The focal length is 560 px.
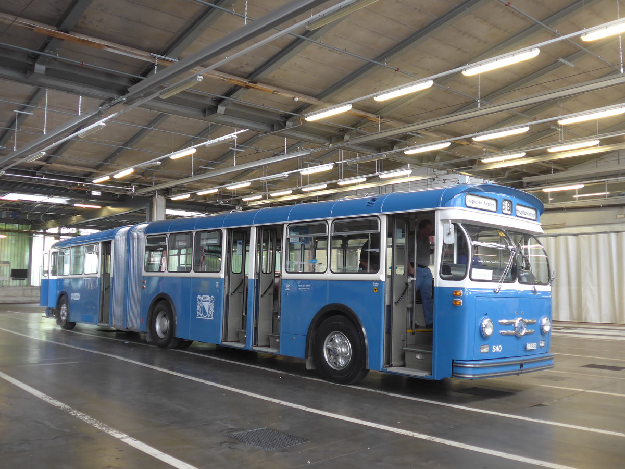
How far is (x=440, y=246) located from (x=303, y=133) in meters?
11.6

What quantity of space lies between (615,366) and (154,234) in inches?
415

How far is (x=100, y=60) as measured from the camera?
43.9ft

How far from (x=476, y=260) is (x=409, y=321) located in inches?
58.1

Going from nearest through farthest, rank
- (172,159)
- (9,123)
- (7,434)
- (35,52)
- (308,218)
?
(7,434) < (308,218) < (35,52) < (9,123) < (172,159)

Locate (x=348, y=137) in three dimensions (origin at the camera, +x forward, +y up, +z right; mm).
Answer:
(18422, 3194, 1173)

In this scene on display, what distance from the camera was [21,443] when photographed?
5.50m

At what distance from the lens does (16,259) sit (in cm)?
4447

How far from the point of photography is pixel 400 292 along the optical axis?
28.0ft

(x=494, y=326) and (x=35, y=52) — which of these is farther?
(x=35, y=52)

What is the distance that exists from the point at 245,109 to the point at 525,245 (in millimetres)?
10416

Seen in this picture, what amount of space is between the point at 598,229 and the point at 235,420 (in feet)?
64.6

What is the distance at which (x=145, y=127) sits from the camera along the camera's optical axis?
18.2 meters

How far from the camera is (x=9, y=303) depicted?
1436 inches

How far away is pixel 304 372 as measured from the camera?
33.1 ft

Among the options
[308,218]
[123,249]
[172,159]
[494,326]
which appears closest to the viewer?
[494,326]

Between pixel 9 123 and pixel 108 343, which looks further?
pixel 9 123

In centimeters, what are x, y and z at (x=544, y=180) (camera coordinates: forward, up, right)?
(2294, 223, 948)

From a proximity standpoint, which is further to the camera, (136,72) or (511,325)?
(136,72)

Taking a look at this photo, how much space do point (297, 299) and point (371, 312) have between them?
69.9 inches

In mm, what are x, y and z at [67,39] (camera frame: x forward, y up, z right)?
(11484, 3988, -5024)

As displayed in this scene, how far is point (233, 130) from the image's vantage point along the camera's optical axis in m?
19.5

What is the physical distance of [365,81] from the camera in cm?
1528
